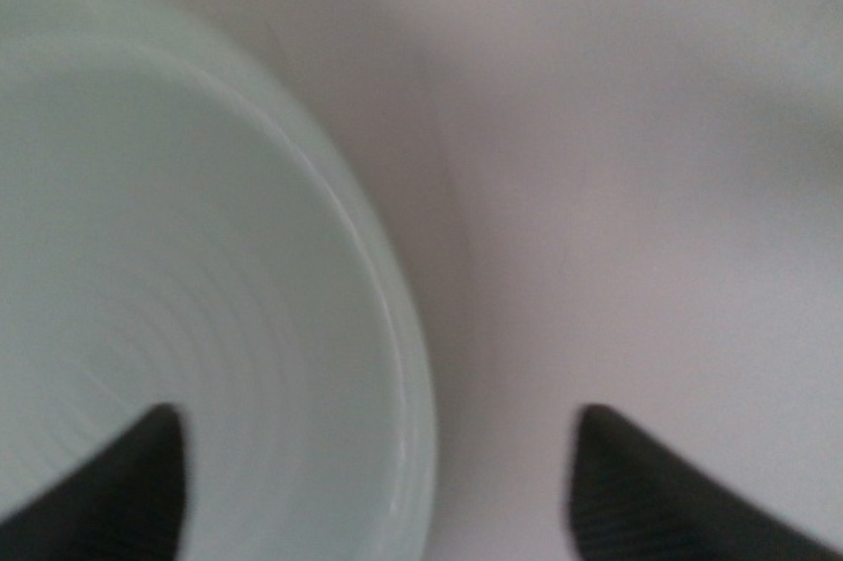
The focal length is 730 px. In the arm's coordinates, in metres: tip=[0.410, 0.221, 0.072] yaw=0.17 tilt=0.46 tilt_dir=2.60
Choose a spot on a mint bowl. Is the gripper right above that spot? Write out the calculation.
Mint bowl: pixel (92, 304)
Spot straight below the gripper: (448, 391)
Offset right in the image: about -0.095 m
Offset up in the image: about 0.017 m
Image right, in the arm's axes = (cos(yaw), sin(yaw)) = (cos(0.17), sin(0.17)) = (0.986, 0.169)
Image up, in the arm's axes = (-sin(yaw), cos(yaw)) = (-0.169, 0.986)
Move = offset right * image right + offset up * image up = -0.095 * (0.986, 0.169) + 0.017 * (-0.169, 0.986) = (-0.097, 0.001) m
Target = tip + move = (0.410, 0.221) + (-0.097, 0.001) = (0.313, 0.222) m
Length of the move = sqrt((-0.097)^2 + 0.001^2) = 0.097 m
Lined up (within 0.02 m)? 0.097 >= 0.02, so no
